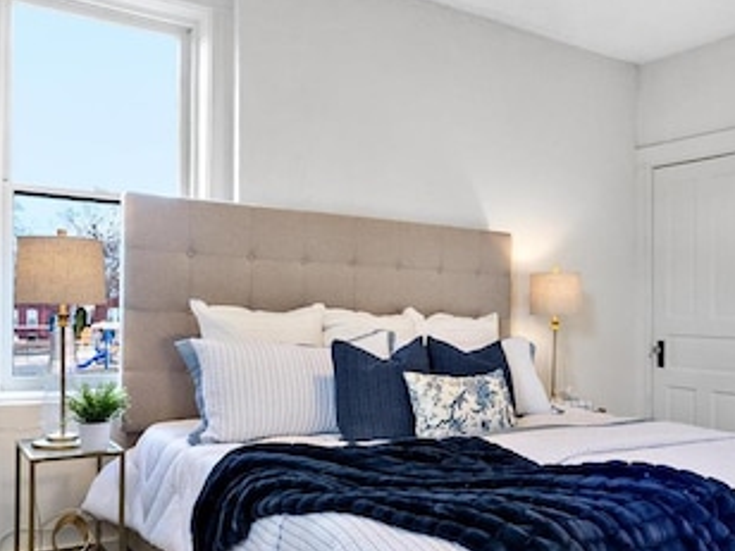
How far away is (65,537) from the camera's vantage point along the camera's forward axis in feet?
10.4

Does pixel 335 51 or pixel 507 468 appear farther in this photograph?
pixel 335 51

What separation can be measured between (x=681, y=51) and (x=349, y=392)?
11.4 feet

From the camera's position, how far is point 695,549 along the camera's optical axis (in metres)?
1.69

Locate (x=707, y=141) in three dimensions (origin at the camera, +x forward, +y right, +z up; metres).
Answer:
(4.66, 2.13, 0.82)

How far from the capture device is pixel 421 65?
424 cm

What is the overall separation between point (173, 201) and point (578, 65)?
284 cm

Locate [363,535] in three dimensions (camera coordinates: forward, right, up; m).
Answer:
(1.54, -0.01, -0.54)

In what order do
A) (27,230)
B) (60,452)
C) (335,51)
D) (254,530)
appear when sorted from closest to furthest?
1. (254,530)
2. (60,452)
3. (27,230)
4. (335,51)

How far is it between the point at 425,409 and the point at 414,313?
1026 millimetres

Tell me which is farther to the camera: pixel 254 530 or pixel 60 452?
pixel 60 452

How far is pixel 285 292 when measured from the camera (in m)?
3.60

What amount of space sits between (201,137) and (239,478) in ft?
6.64

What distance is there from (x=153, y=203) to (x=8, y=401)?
997mm

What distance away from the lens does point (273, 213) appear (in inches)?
142

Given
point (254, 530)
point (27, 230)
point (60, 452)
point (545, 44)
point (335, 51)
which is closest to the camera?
point (254, 530)

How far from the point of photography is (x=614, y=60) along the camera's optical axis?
5058mm

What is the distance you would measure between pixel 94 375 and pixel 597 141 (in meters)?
3.39

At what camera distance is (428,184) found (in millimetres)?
4229

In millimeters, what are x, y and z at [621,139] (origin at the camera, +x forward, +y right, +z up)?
(5062, 1715, 903)

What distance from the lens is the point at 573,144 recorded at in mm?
4817

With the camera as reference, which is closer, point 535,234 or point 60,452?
point 60,452

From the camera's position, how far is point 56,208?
3.39 metres
